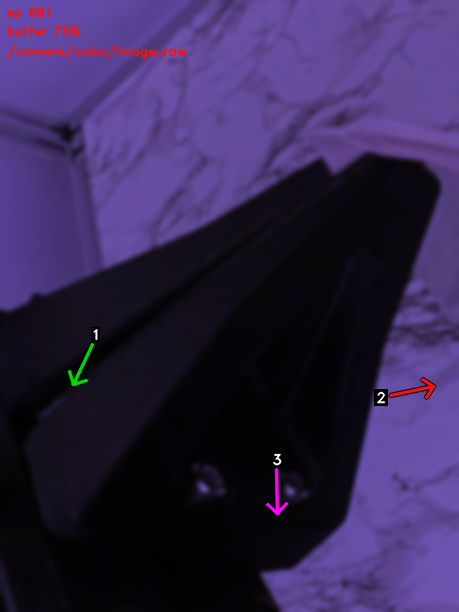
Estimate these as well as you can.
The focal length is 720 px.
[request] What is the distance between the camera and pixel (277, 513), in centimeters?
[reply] It's 12.9 cm away.
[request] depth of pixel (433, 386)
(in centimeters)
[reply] Somewhere near 46.3 cm.
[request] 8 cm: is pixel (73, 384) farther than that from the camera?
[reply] Yes.
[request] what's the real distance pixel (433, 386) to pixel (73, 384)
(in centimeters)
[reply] Around 38.2 cm, point to point.
